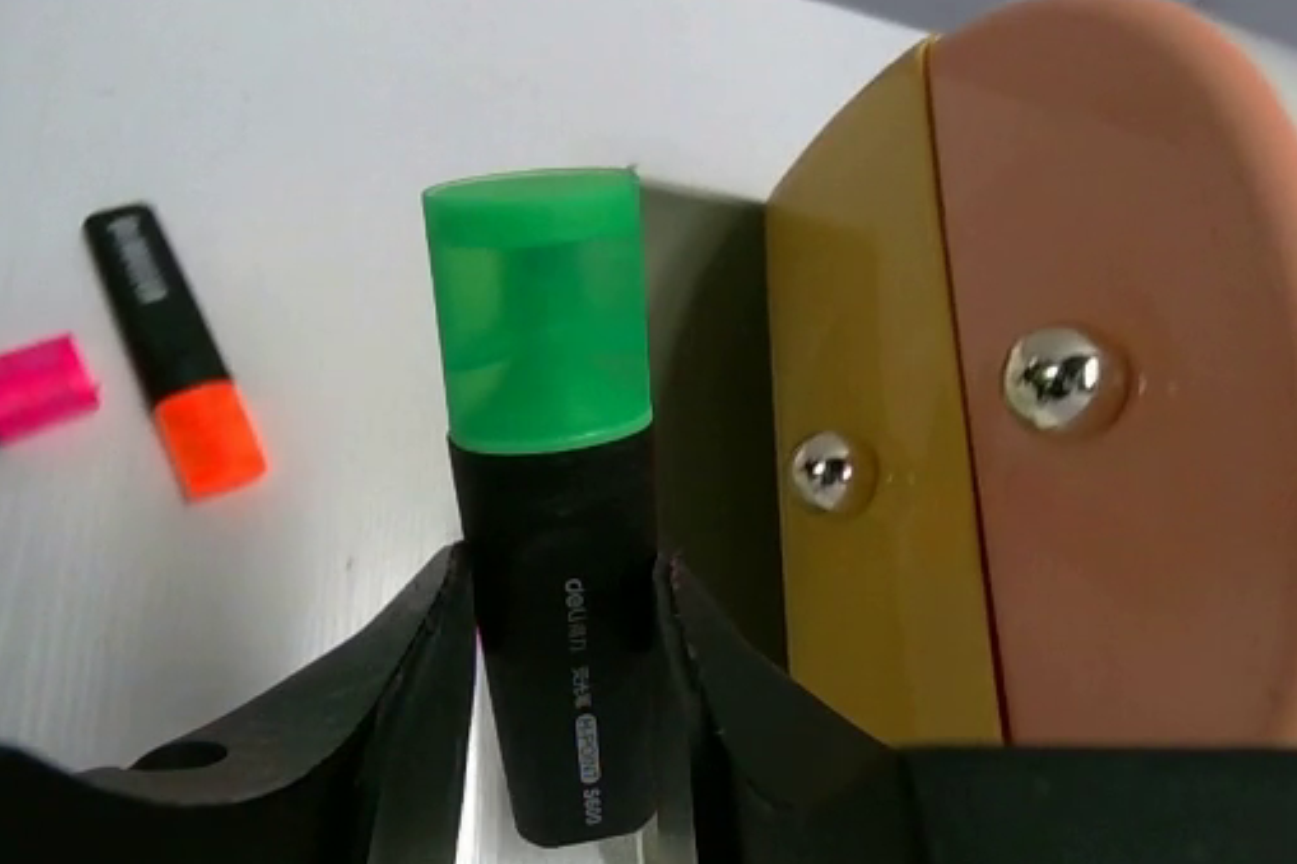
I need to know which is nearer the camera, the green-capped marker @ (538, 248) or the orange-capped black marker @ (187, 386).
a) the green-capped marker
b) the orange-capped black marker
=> a
